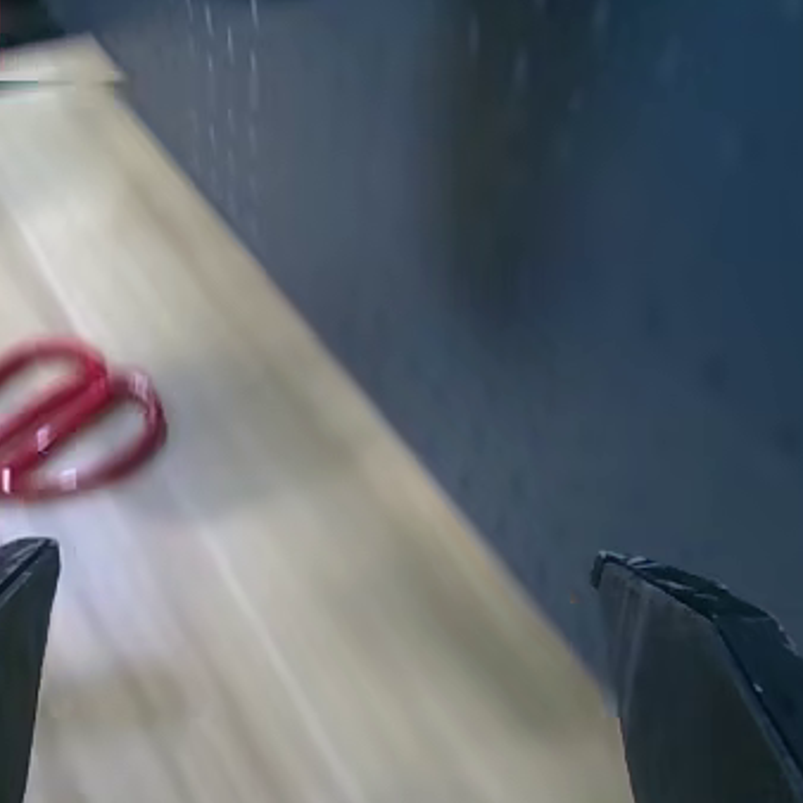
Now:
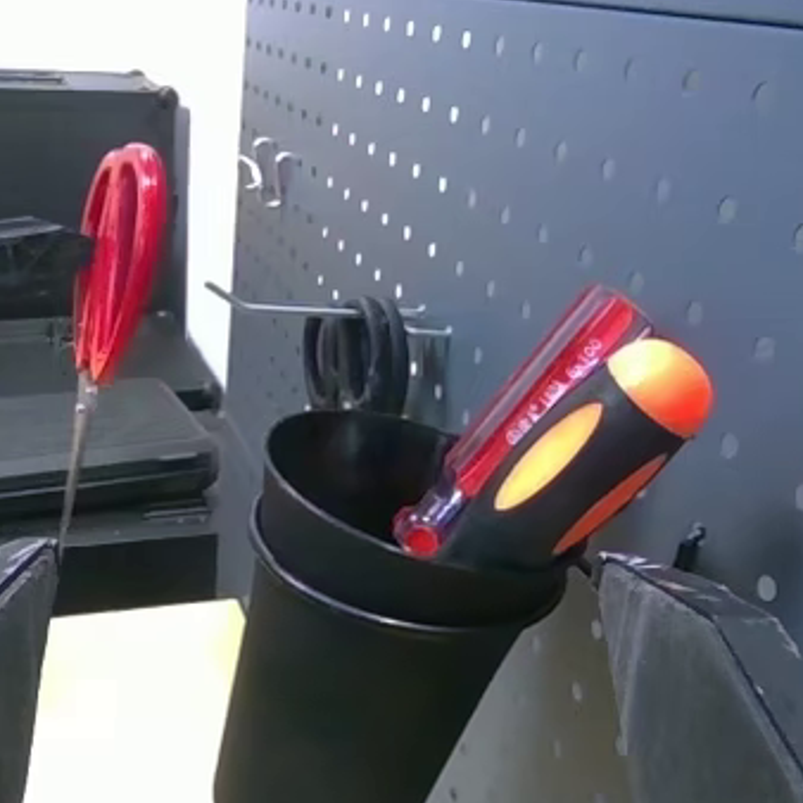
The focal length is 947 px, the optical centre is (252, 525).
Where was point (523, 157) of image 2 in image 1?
out of view
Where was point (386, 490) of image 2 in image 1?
out of view
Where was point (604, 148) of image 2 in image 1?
out of view
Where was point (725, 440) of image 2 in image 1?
out of view
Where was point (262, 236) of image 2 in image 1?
out of view
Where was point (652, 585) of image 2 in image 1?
on the gripper
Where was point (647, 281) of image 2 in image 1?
out of view
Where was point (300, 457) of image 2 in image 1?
out of view
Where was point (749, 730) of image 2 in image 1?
on the gripper
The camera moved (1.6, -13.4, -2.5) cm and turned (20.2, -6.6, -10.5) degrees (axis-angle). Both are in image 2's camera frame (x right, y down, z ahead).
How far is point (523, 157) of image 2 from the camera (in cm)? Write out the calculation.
Same point in image 1: out of view, so can't triangulate
Depth by eye: about 30.1 cm
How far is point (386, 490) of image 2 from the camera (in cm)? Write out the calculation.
Same point in image 1: out of view, so can't triangulate
Depth by eye: about 28.0 cm
